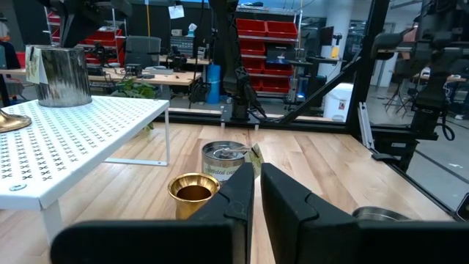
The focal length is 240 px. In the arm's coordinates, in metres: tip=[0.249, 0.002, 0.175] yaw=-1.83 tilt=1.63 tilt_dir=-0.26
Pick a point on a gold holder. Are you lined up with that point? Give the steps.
Gold holder: at (13, 122)
Going straight down, the gripper lands: below the picture
Gap right in the picture ≈ -0.276 m
Gap up in the picture ≈ 0.175 m
Picture right, in the arm's axes = (cos(yaw), sin(yaw)) = (cos(-1.83), sin(-1.83)) = (-0.256, -0.967)
Picture up, in the arm's axes = (-sin(yaw), cos(yaw)) = (0.967, -0.256)
Move = gap right * picture right + gap up * picture up = -0.276 * (-0.256, -0.967) + 0.175 * (0.967, -0.256) = (0.240, 0.222) m
New position = tip + move = (0.249, 0.002) + (0.240, 0.222) = (0.489, 0.224) m
Distance to move = sqrt(0.240^2 + 0.222^2) = 0.327 m
Lined up (within 0.02 m)? 0.327 >= 0.02, so no
